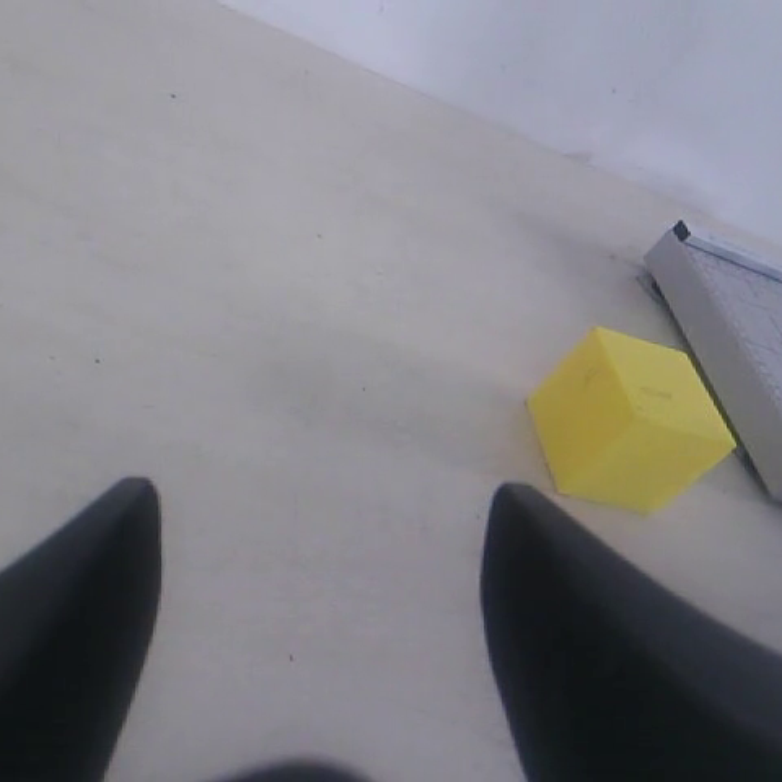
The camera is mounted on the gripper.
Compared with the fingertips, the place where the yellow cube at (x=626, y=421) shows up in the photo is higher.
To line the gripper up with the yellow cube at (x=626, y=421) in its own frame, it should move 13.7 centimetres to the right and 8.2 centimetres down.
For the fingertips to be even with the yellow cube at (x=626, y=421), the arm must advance 21.6 centimetres.
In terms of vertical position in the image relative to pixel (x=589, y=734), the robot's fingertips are further up.
